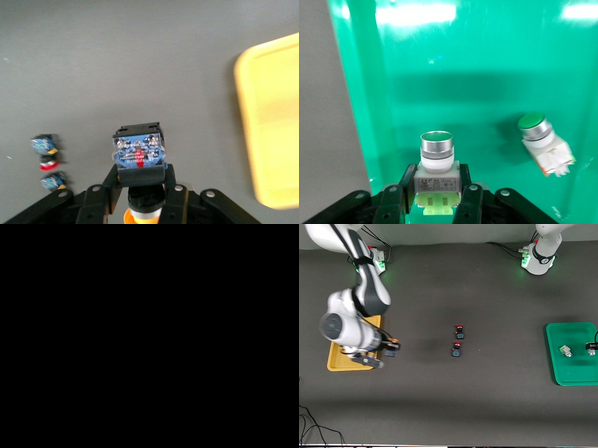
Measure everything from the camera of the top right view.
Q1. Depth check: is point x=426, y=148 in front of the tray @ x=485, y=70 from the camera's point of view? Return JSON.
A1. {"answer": true}

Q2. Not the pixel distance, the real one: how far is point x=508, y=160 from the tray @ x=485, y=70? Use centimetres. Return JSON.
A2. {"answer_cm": 10.8}

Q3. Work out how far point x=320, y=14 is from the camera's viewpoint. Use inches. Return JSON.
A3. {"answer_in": 6.1}

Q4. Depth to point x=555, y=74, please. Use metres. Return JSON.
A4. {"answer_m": 0.177}

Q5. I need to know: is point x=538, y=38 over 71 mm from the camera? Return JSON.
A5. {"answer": true}

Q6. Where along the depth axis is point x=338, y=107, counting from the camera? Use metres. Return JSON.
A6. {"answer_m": 0.184}

